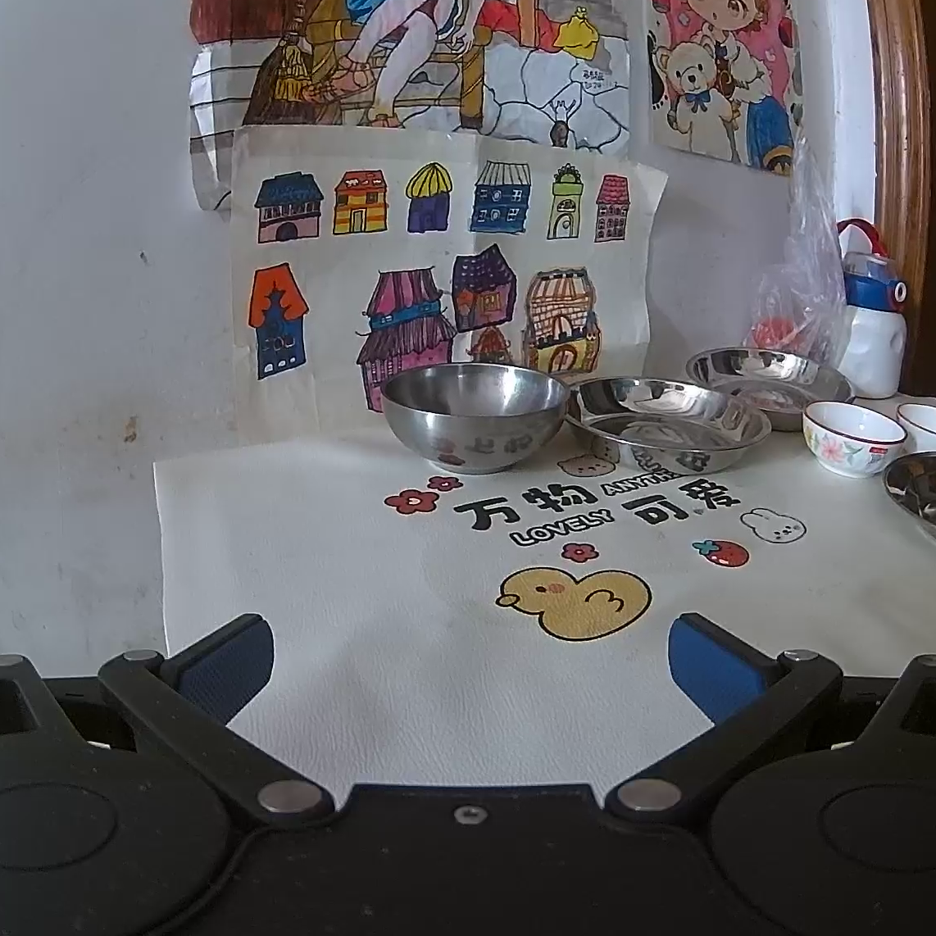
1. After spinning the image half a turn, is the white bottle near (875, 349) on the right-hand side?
No
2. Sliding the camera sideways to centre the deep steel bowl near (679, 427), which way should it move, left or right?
Right
